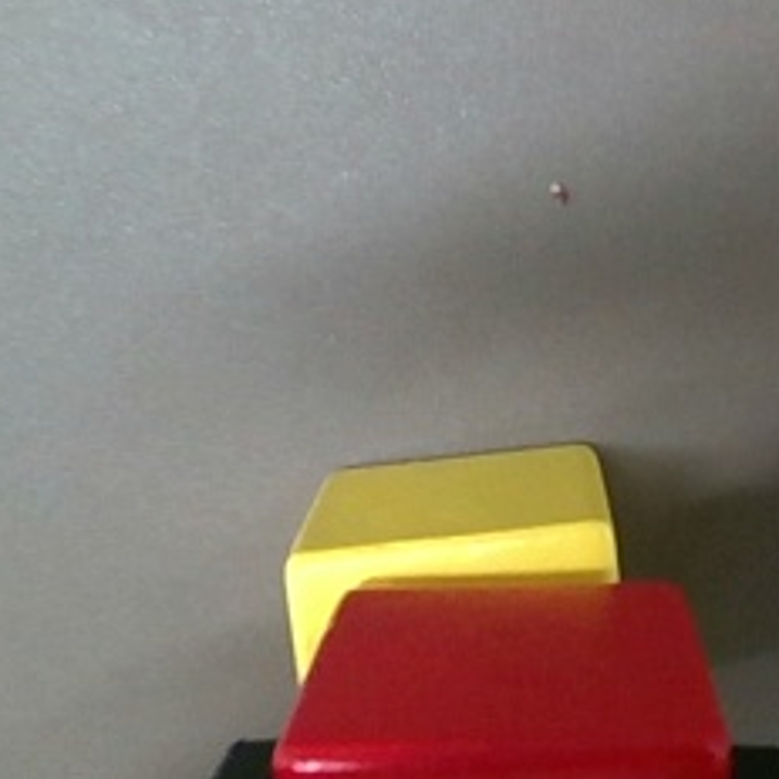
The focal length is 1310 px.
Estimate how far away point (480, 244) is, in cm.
24.0
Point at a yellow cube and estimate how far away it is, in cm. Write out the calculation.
Position in the image: (456, 521)
Edge pixels: (284, 588), (605, 485)
Apparent size = √((605 - 284)² + (588 - 485)²) = 337 px
True size ≈ 5.3 cm
Depth = focal length · true size / apparent size = 1310 · 5.3 / 337 = 20.6 cm
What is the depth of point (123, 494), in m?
0.242
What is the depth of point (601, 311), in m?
0.240
